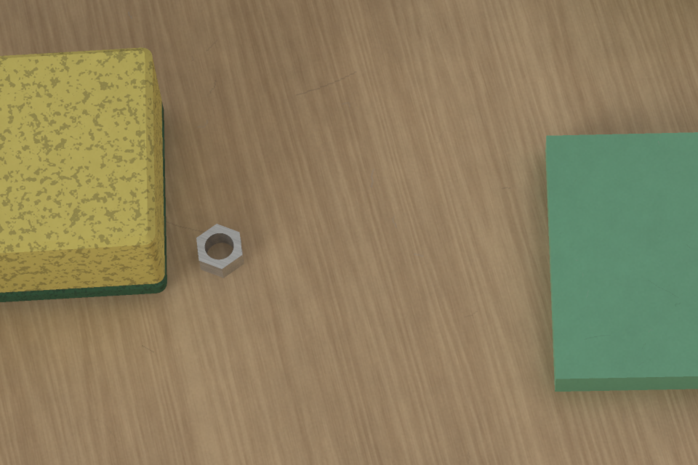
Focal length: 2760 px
[request] Could you estimate how far the nut at (x=215, y=238) is from the camera? In inches, please.
[reply] It's about 32.1 inches away.
[request] Taking 20 inches as the threshold, is the point at (x=129, y=134) beyond it from the camera? (yes/no)
[reply] yes
[request] Please report the distance between the lens and the point at (x=27, y=51). In inches, please.
[reply] Approximately 33.4 inches.
[request] Estimate how far from the lens the point at (x=174, y=172) is. In inches, please.
[reply] That's 32.7 inches.
